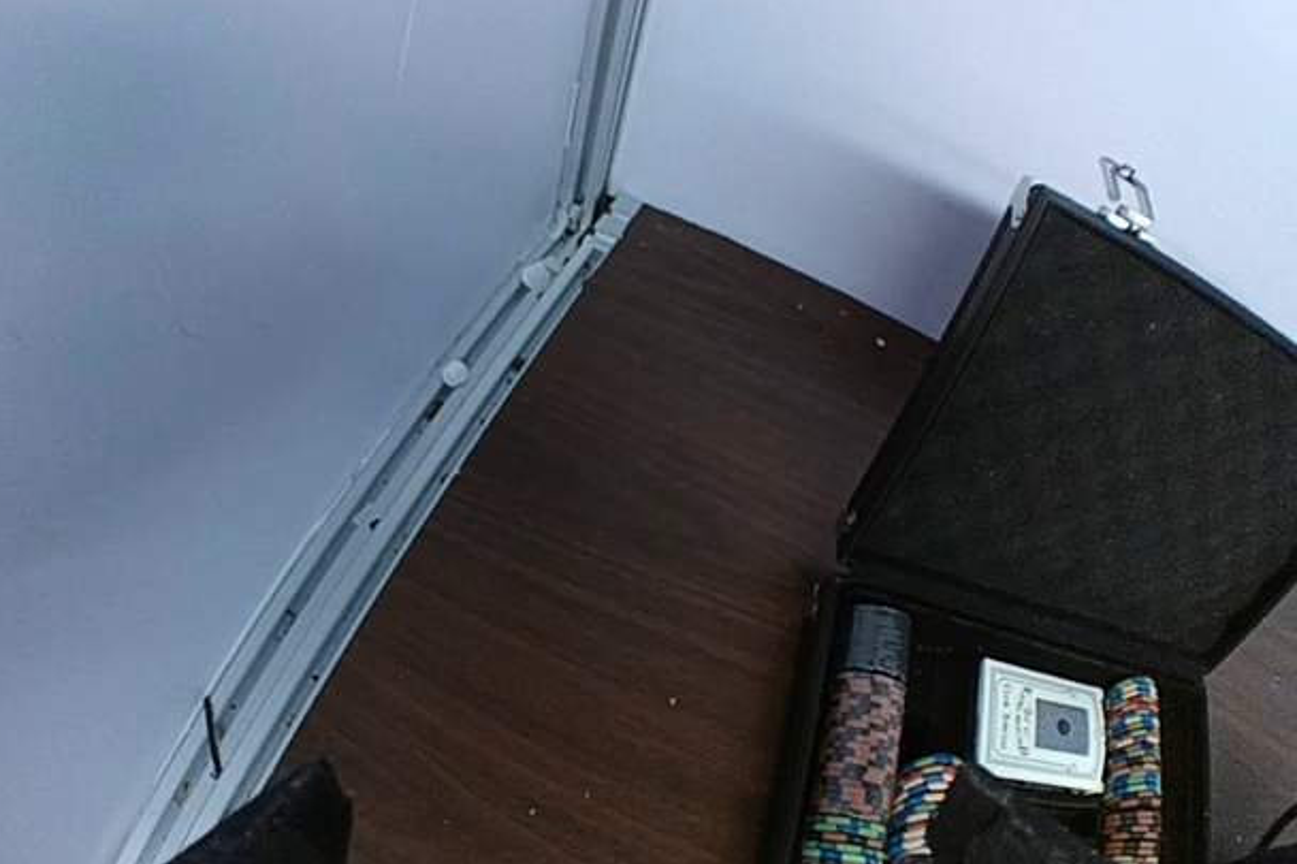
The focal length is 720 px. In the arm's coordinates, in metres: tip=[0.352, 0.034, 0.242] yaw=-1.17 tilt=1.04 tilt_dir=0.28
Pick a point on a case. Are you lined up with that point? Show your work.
Case: at (1071, 508)
Spot straight below the gripper: (535, 853)
Gap right in the image ≈ 0.249 m
Gap up in the image ≈ 0.143 m
Image right, in the arm's axes = (cos(yaw), sin(yaw)) = (cos(-1.17), sin(-1.17)) = (0.390, -0.921)
Image up, in the arm's axes = (-sin(yaw), cos(yaw)) = (0.921, 0.390)
Move = gap right × image right + gap up × image up = 0.249 × (0.390, -0.921) + 0.143 × (0.921, 0.390) = (0.229, -0.174) m
New position = tip + move = (0.352, 0.034) + (0.229, -0.174) = (0.581, -0.140) m
Distance to move = √(0.229² + (-0.174)²) = 0.288 m
Lined up (within 0.02 m)? 0.288 ≥ 0.02, so no
